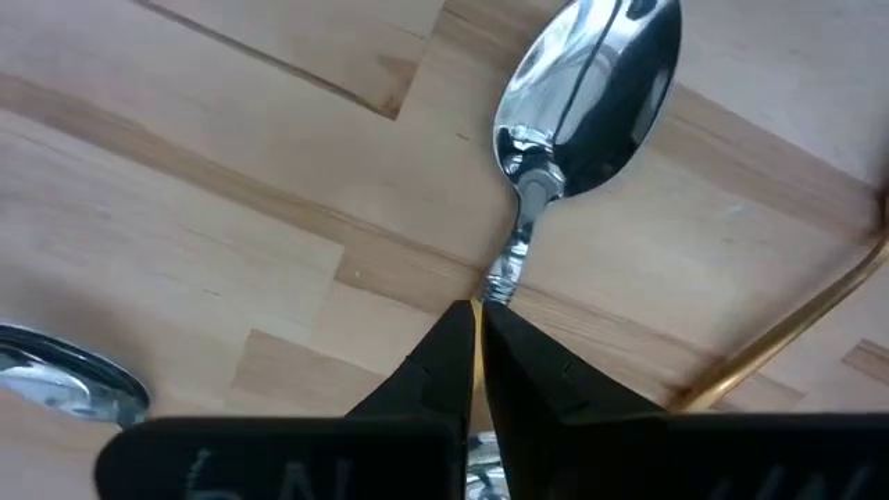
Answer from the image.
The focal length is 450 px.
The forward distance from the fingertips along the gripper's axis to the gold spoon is 4.3 centimeters.
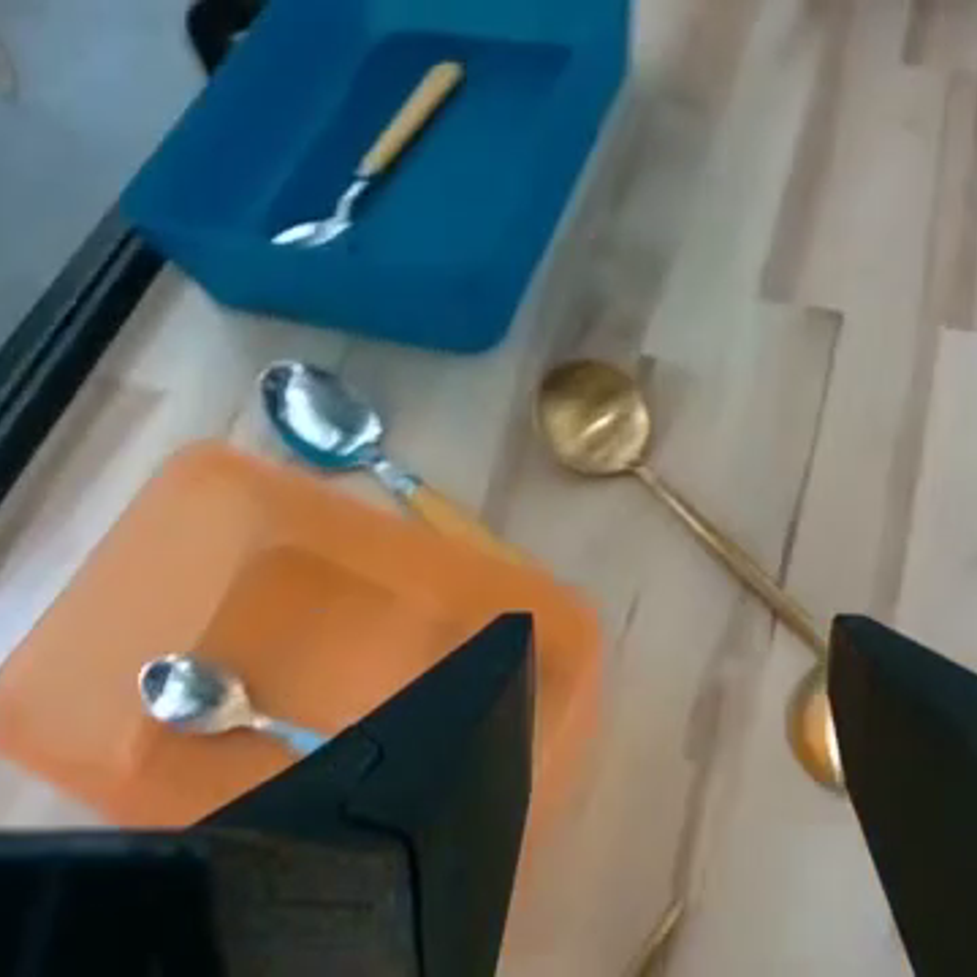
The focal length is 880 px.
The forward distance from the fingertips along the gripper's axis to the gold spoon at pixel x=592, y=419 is 26.6 centimeters.
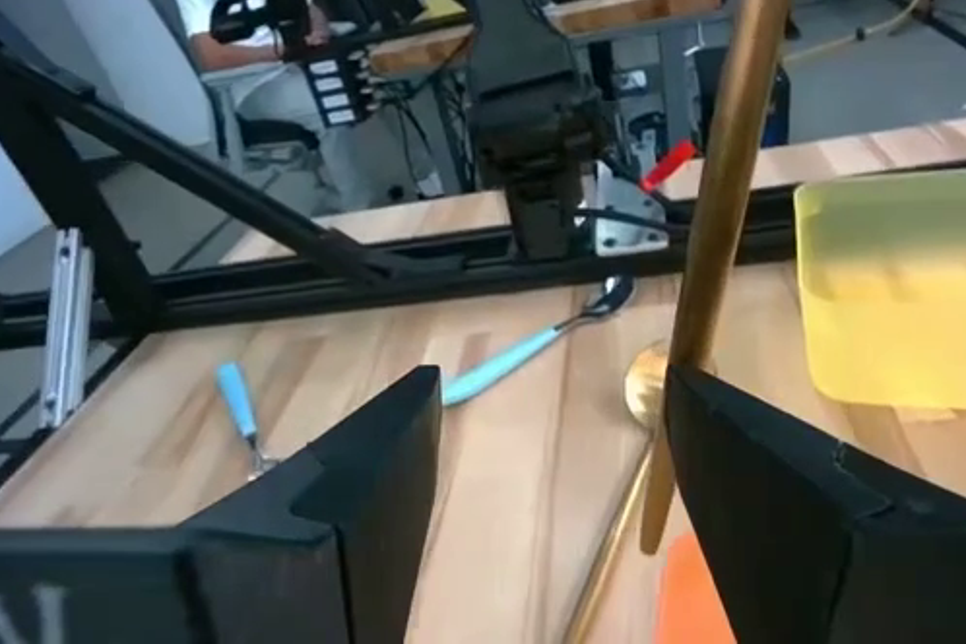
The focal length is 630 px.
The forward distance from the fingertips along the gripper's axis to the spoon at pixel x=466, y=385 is 24.2 centimeters.
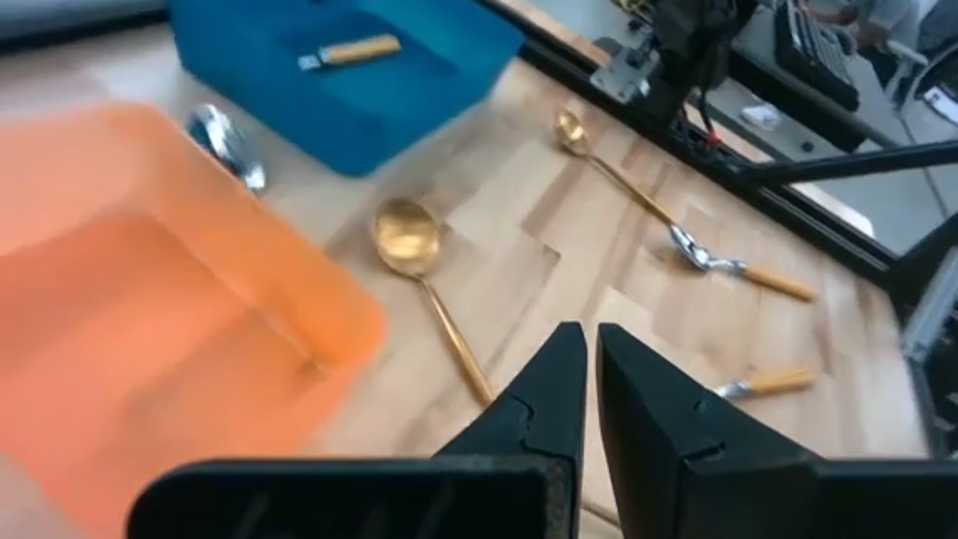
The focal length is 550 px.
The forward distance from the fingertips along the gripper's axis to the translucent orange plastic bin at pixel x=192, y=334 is 14.5 centimeters.
